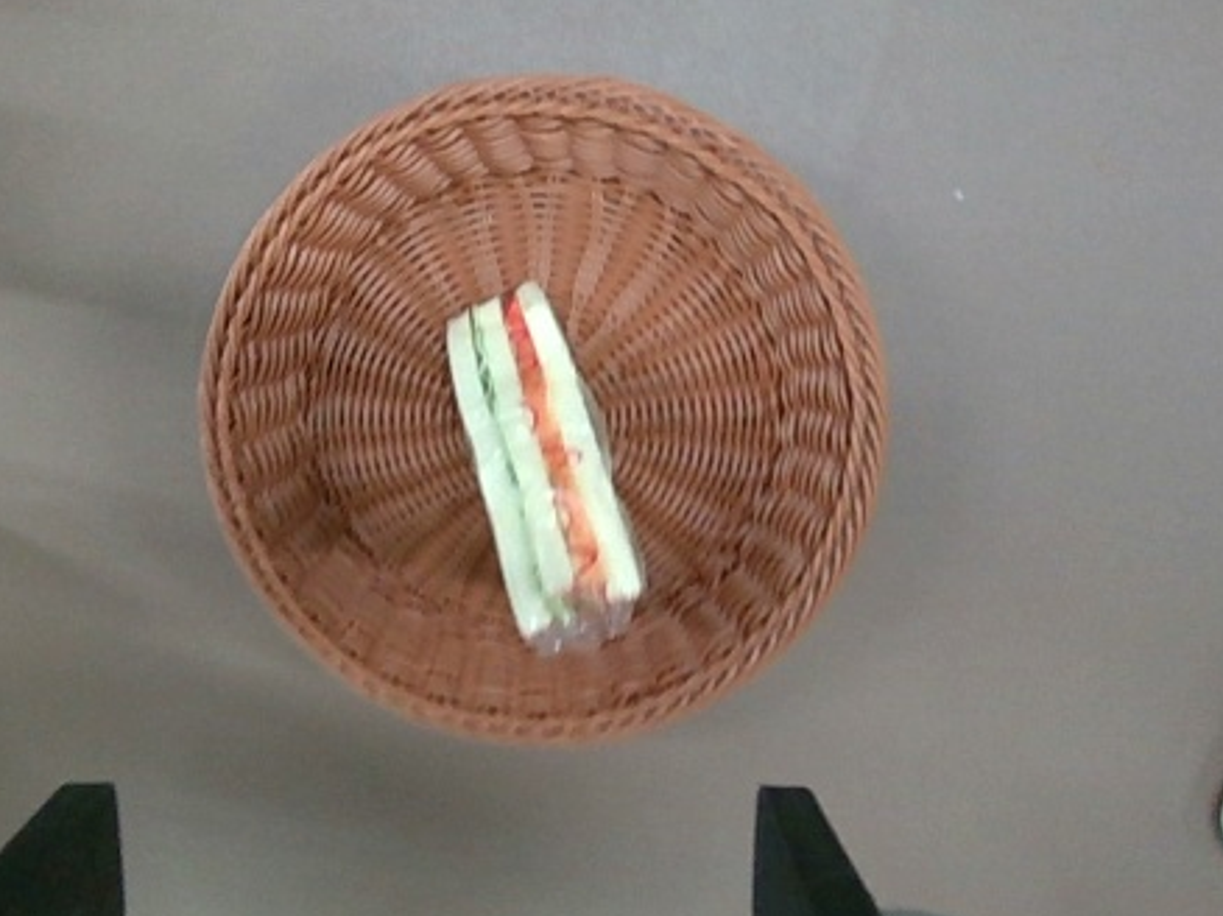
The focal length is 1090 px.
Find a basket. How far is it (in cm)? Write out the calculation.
Location: (300, 247)
Opposite edges: (203, 428), (883, 390)
Size in the image = sqrt((883 - 203)**2 + (428 - 390)**2) = 681 px
Real size ~ 29.3 cm
Depth = focal length * real size / size in the image = 1090 * 29.3 / 681 = 46.9 cm
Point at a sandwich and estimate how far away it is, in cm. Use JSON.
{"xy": [545, 473], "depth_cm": 43.1}
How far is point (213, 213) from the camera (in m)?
0.499
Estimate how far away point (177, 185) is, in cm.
49.7
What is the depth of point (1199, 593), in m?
0.532
